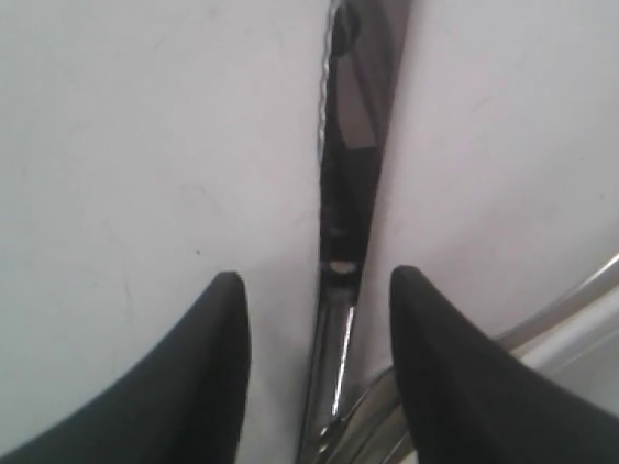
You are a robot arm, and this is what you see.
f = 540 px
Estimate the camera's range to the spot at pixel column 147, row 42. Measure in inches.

4.7 in

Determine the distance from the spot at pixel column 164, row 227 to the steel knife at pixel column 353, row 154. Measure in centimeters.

4.9 cm

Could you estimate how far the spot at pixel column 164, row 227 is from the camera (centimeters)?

13.1 cm

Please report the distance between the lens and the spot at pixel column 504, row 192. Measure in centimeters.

13.3 cm

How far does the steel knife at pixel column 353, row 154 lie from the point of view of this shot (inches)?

5.0 in

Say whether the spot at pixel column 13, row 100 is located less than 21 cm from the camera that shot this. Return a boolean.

true

